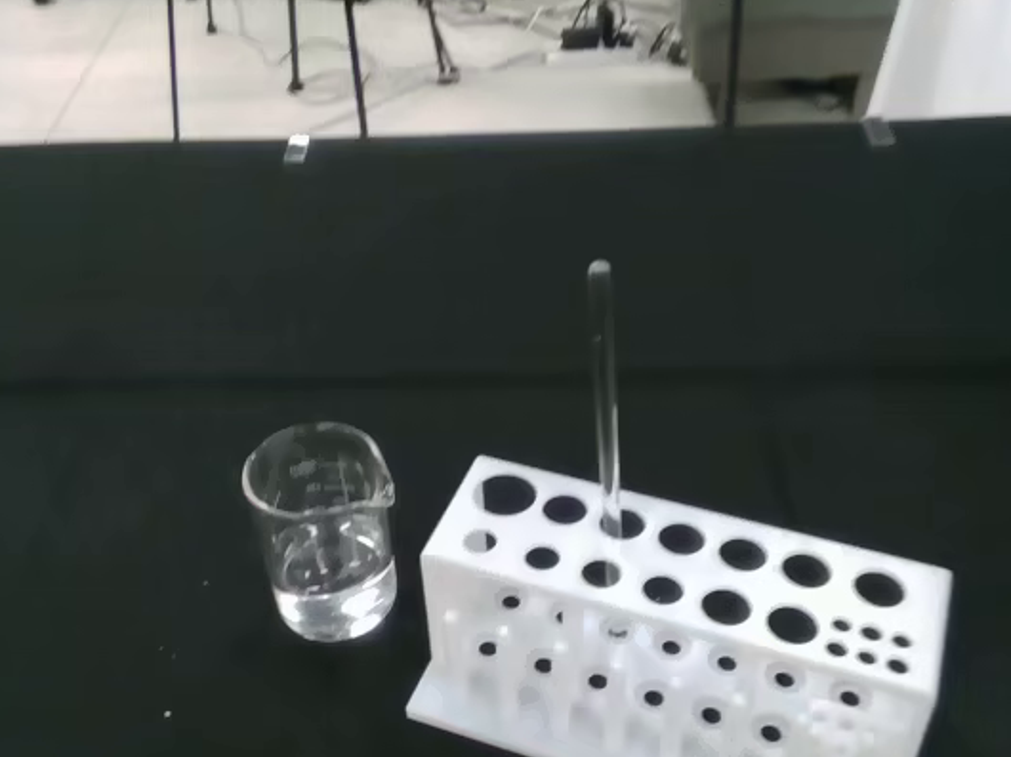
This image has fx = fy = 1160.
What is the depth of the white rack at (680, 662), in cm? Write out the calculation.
Actual size ≈ 22.6 cm
Edge pixels: (424, 592), (927, 722)
Size in the image = √((927 - 424)² + (722 - 592)²) = 520 px
Depth = focal length × actual size / size in the image = 1160 × 22.6 / 520 = 50.4 cm
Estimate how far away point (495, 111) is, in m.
2.71
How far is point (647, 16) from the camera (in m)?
3.05
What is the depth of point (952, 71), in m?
1.72
